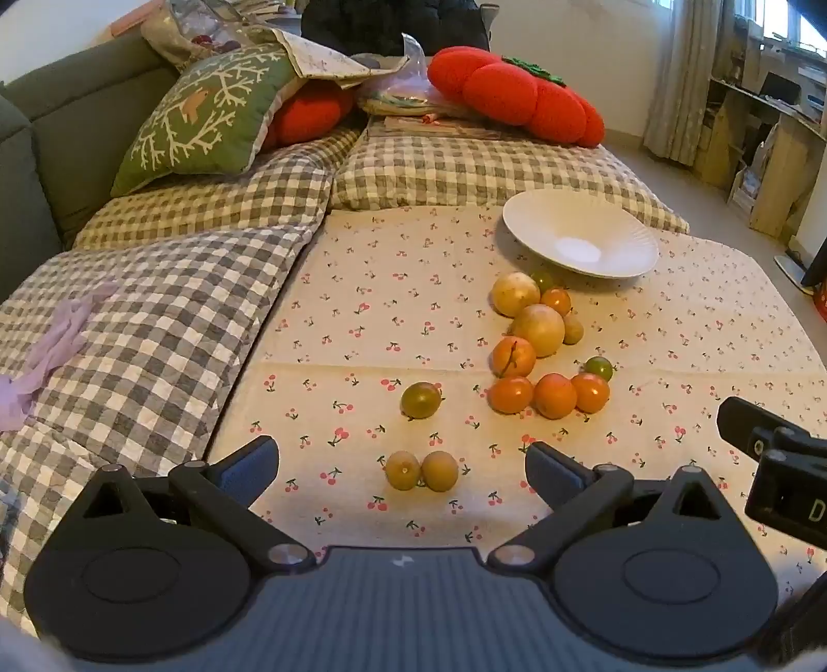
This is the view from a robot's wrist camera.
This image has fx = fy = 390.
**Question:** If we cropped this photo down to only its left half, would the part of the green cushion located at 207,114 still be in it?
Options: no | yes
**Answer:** yes

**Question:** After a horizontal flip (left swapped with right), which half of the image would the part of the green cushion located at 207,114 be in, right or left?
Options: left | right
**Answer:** right

